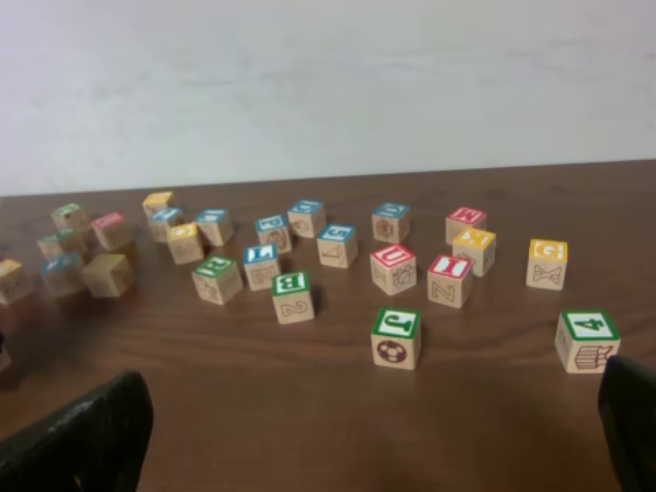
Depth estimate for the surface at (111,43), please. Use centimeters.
58 centimeters
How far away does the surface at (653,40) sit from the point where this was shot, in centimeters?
48 centimeters
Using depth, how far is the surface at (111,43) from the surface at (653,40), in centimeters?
66 centimeters
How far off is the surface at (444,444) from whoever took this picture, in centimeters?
26 centimeters
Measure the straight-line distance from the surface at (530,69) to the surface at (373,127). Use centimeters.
21 centimeters
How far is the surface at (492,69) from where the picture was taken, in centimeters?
52 centimeters
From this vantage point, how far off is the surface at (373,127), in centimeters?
59 centimeters
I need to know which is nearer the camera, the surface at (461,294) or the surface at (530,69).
The surface at (461,294)
